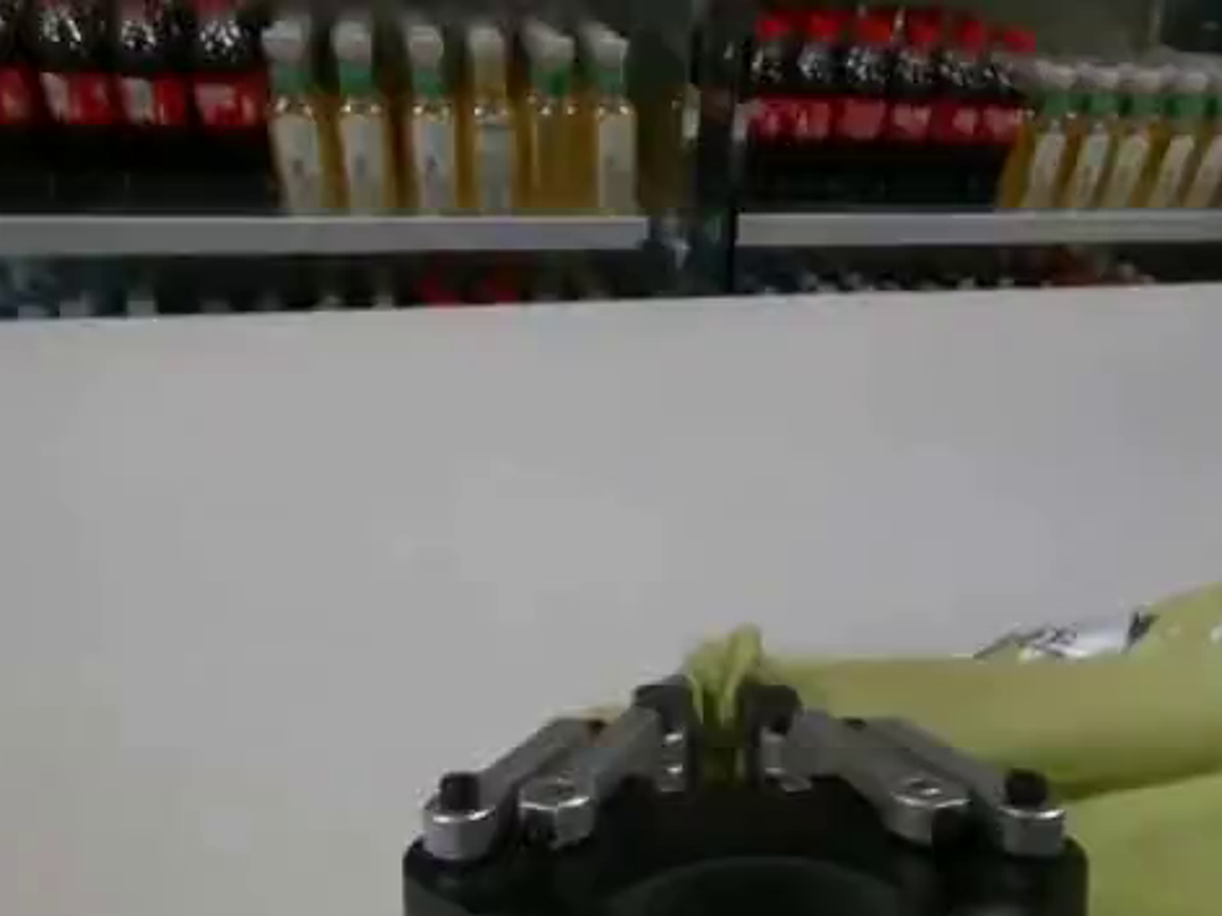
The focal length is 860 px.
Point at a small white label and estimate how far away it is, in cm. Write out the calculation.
Position in the image: (359, 128)
Opposite edges: (360, 116), (371, 214)
Span in the image = sqrt((371 - 360)^2 + (214 - 116)^2) = 99 px
Physical span: about 10.7 cm
Distance from the camera = focal length * physical span / span in the image = 860 * 10.7 / 99 = 92.9 cm
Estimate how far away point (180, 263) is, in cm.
113.5
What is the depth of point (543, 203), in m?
1.065
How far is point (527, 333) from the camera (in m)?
0.541
